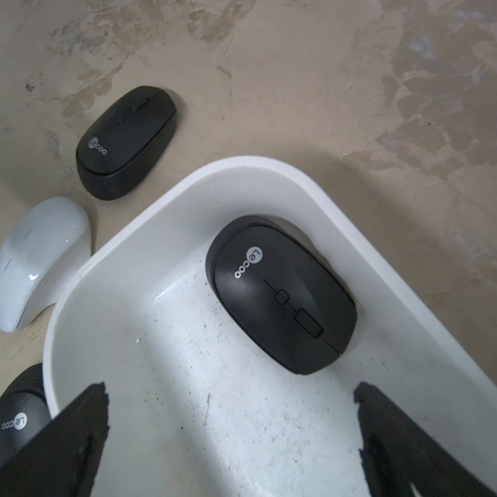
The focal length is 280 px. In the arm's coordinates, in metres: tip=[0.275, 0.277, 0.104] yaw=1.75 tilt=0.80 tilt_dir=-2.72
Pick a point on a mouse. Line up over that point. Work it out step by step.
Mouse: pixel (283, 293)
Where the gripper would land: (267, 372)
Offset right in the image: about 0.015 m
Offset up in the image: about 0.043 m
Image right, in the arm's axes = (cos(yaw), sin(yaw)) = (cos(1.75), sin(1.75)) = (-0.178, 0.984)
Image up, in the arm's axes = (-sin(yaw), cos(yaw)) = (-0.984, -0.178)
Move = offset right * image right + offset up * image up = 0.015 * (-0.178, 0.984) + 0.043 * (-0.984, -0.178) = (-0.045, 0.007) m
New position = tip + move = (0.275, 0.277) + (-0.045, 0.007) = (0.230, 0.284) m
Distance to move = sqrt((-0.045)^2 + 0.007^2) = 0.046 m
Lined up before the move (within 0.02 m)? 0.046 >= 0.02, so no
